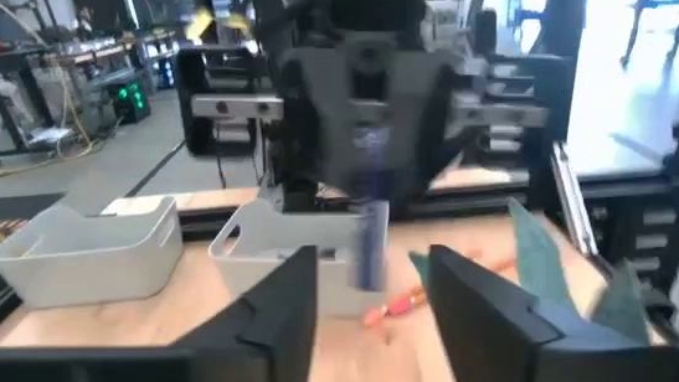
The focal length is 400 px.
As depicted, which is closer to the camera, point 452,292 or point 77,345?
point 452,292

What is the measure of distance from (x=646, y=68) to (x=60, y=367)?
17.671ft

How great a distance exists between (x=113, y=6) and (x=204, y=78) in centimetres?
546.5

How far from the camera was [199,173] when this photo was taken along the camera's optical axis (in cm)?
307.7

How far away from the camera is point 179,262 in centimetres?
56.5

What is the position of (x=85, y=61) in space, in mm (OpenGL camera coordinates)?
(-2608, 1329, -4088)

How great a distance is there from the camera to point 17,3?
365.8cm

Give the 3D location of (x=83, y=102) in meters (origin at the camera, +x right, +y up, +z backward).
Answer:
(-2.570, 0.892, -4.008)

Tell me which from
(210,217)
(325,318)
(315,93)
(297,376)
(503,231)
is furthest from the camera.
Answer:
(210,217)

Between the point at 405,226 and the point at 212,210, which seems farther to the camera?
the point at 212,210

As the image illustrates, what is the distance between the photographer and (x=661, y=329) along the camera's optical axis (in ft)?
1.25

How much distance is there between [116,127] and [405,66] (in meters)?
4.94

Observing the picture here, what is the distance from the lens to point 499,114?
19.1 cm

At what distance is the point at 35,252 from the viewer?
1.739ft

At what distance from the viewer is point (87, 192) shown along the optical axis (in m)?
2.95

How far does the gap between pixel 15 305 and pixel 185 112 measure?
48.6cm

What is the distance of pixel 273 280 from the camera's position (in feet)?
0.27

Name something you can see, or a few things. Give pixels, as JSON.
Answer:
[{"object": "dark blue pen", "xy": [370, 248]}]
